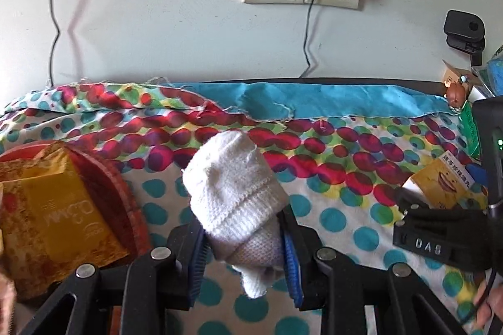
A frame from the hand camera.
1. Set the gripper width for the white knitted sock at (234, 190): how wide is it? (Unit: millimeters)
around 35 mm
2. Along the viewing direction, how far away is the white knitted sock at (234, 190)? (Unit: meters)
around 0.094 m
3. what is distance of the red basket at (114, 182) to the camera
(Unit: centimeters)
around 19.2 cm
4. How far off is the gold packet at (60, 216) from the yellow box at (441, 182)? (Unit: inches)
around 13.3 in
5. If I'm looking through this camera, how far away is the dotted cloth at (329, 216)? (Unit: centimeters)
around 20.5 cm
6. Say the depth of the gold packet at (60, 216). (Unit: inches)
around 6.4 in
